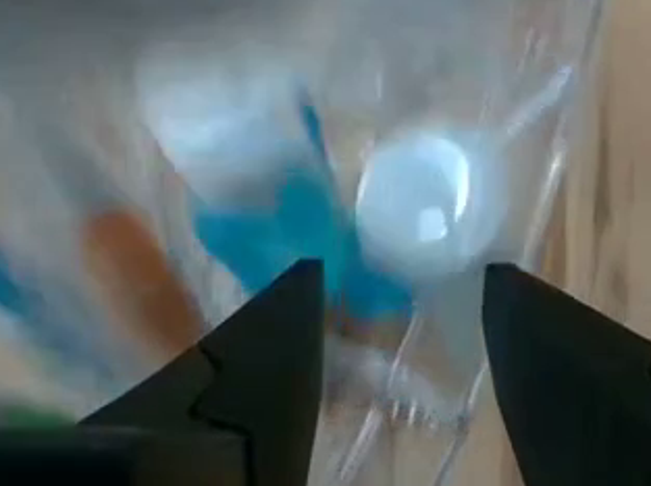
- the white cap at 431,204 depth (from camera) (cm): 19.8
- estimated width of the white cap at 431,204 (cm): 4.4
